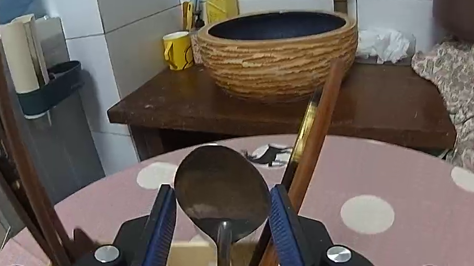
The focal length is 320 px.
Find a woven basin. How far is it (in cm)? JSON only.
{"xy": [278, 56], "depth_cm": 58.6}
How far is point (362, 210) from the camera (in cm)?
36.6
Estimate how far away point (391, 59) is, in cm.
79.5
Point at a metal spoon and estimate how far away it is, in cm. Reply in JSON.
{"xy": [220, 190], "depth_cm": 13.6}
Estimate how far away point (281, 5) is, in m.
0.951
